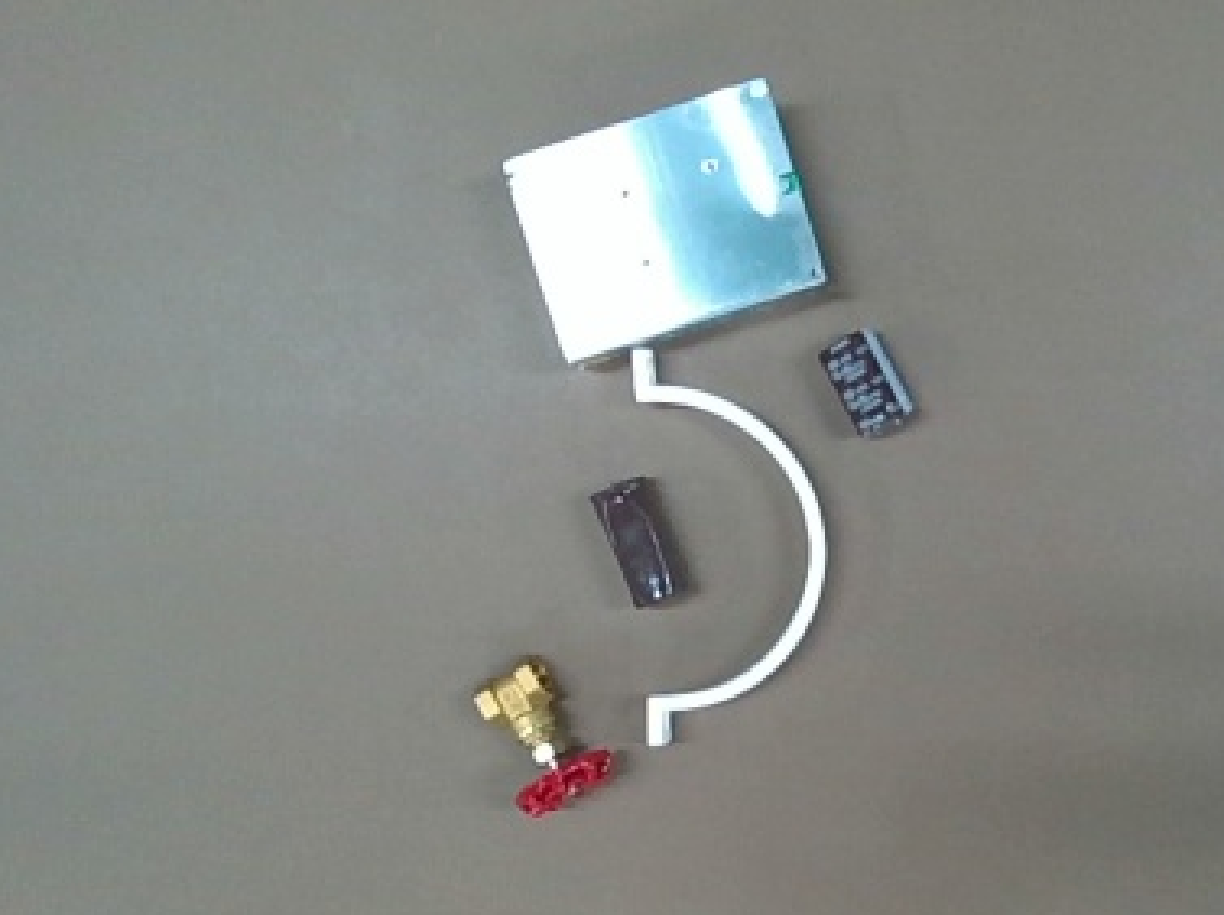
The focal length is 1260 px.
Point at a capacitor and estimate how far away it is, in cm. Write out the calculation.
Pixel: (865, 384)
Edge pixels: (843, 335), (892, 434)
Size in the image = √((892 - 843)² + (434 - 335)²) = 110 px
True size ≈ 5.4 cm
Distance = focal length · true size / size in the image = 1260 · 5.4 / 110 = 61.9 cm
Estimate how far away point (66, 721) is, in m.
0.66
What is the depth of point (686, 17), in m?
0.61
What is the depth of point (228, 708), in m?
0.66
